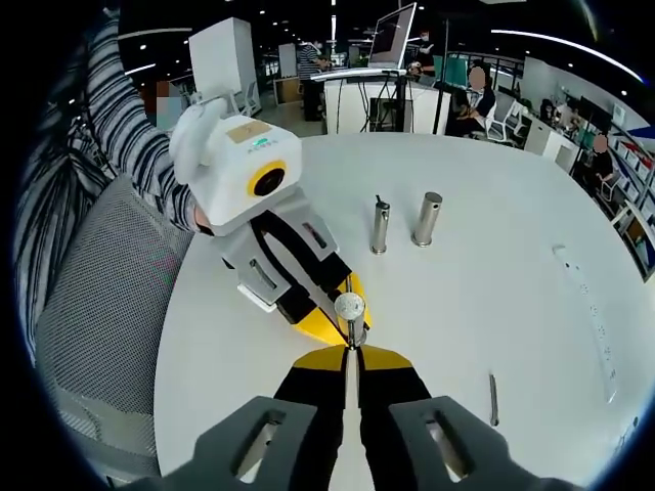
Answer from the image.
| point x=281, y=71 minus point x=465, y=148 depth | 284 cm |
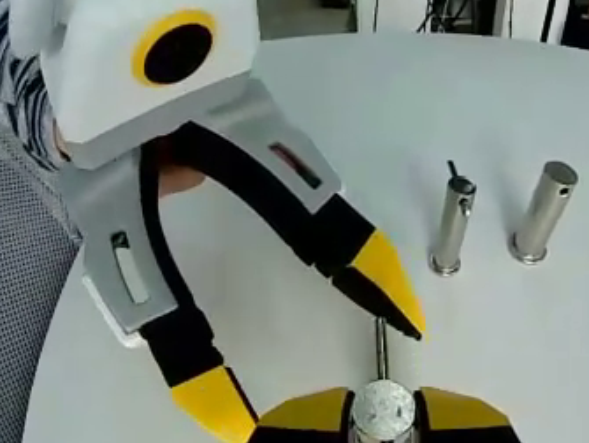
| point x=544, y=269 minus point x=549, y=173 depth | 3 cm |
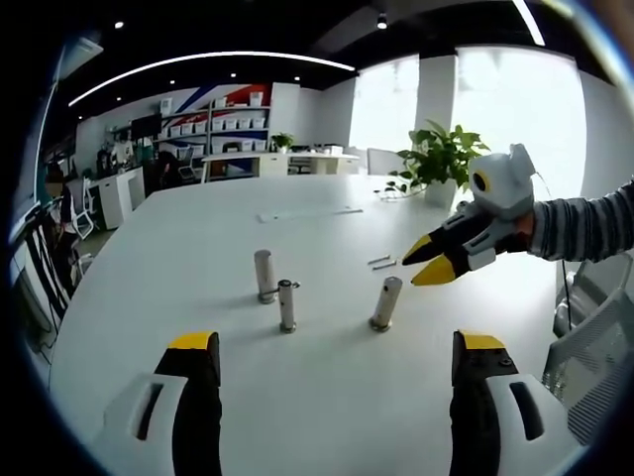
| point x=238, y=116 minus point x=221, y=295 depth | 385 cm |
